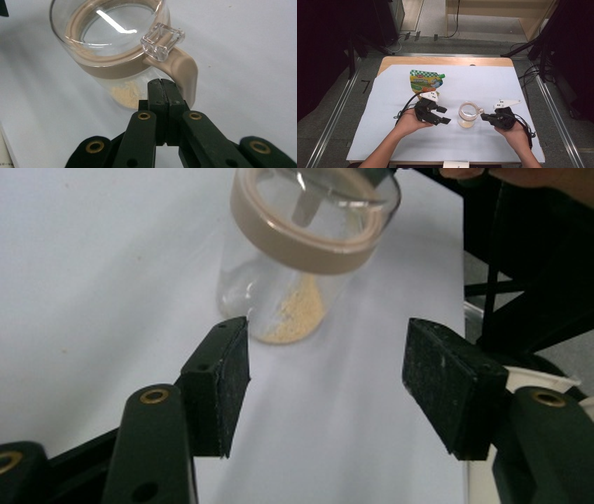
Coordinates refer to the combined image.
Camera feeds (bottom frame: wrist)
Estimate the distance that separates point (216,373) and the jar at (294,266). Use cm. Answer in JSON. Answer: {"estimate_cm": 8.0}
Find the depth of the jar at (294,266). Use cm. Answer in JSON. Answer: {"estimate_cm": 13.9}
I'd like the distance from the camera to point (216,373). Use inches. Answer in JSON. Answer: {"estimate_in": 2.9}
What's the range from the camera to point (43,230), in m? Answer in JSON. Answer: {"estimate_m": 0.194}
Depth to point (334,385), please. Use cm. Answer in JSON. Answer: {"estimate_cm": 20.7}
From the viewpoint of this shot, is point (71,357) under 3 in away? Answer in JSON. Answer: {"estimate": false}
